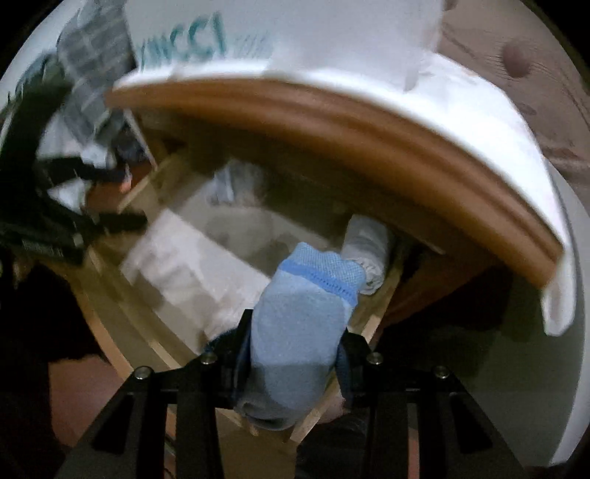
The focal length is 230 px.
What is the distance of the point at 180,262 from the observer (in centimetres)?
26.3

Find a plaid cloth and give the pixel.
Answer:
(92, 63)

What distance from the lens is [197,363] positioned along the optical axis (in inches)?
2.89

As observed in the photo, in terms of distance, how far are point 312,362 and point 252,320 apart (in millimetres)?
34

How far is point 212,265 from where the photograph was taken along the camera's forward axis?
261mm

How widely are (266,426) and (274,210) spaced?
0.253 meters

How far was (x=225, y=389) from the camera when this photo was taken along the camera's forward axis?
67mm

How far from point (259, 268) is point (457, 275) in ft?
0.662

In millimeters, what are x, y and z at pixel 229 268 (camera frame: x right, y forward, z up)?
(-73, 259, -16)

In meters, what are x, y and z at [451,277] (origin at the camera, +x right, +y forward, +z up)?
(0.121, 0.140, -0.017)

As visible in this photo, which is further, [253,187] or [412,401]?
[253,187]

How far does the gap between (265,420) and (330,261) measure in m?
0.088

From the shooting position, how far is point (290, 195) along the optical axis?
31.1 cm

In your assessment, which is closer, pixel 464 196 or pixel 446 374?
pixel 446 374

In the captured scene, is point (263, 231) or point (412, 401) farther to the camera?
point (263, 231)

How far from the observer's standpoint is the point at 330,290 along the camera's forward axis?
104 mm

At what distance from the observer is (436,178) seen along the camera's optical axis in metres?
0.095

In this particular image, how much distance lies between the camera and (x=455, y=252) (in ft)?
0.408
